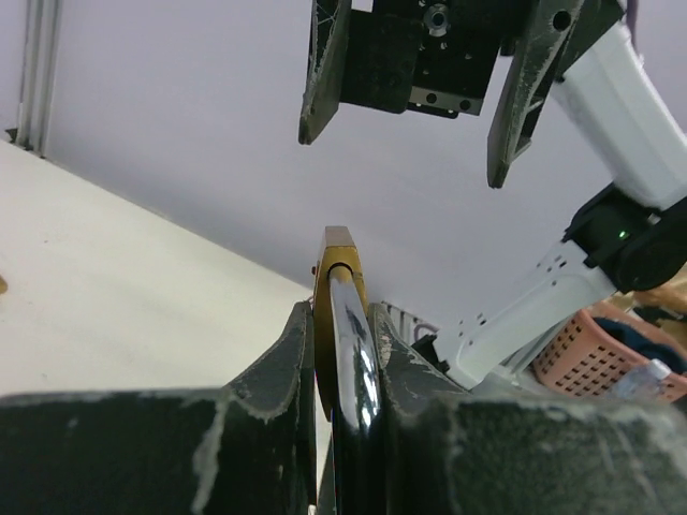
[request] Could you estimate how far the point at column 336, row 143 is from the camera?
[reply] About 28.1 inches from the camera.
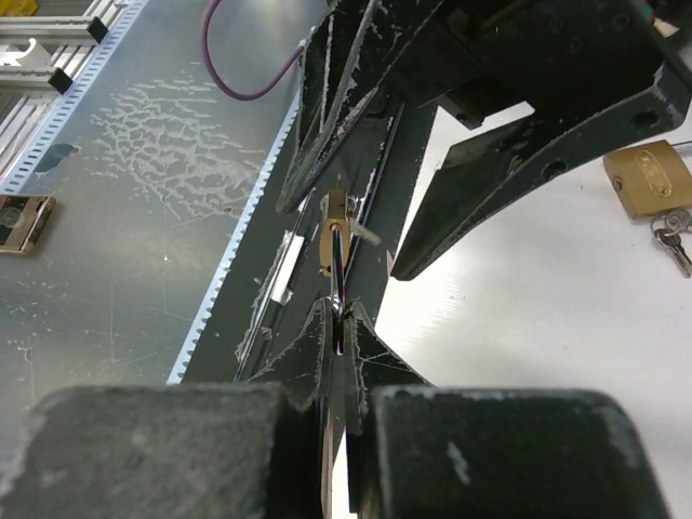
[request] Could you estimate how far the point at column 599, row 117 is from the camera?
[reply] About 5.5 inches from the camera.
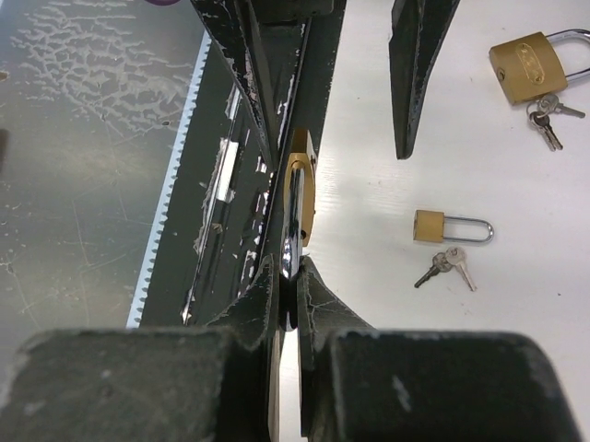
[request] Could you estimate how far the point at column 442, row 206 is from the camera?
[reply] About 14.0 inches from the camera.
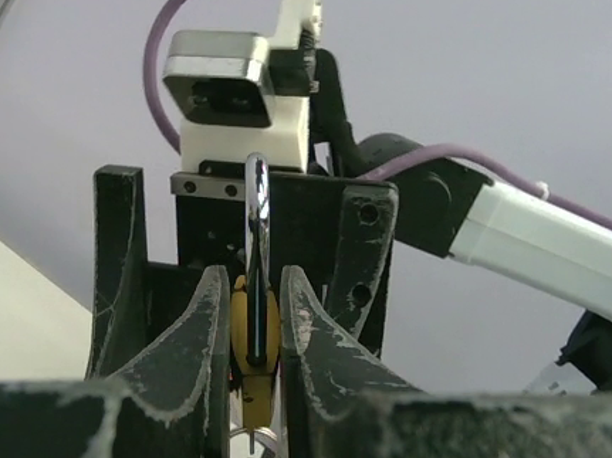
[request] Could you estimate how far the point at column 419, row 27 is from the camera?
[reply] About 27.5 inches from the camera.
